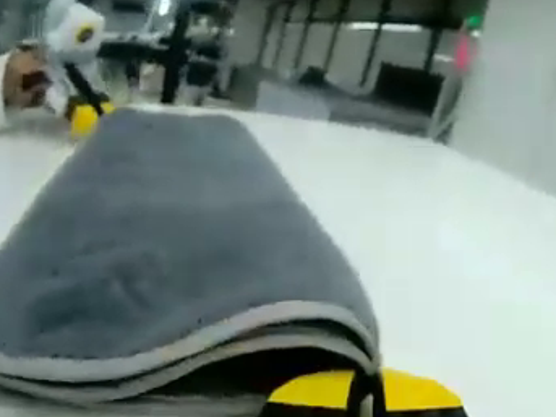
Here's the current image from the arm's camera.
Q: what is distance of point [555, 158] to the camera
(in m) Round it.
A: Roughly 1.81 meters from the viewpoint.
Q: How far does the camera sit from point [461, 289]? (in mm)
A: It's roughly 200 millimeters from the lens.
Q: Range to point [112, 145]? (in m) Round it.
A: Its depth is about 0.26 meters.
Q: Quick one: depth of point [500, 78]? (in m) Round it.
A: Depth: 1.97 meters.
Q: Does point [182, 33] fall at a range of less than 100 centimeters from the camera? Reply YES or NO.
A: YES
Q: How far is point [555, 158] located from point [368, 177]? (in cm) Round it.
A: ~229 centimeters
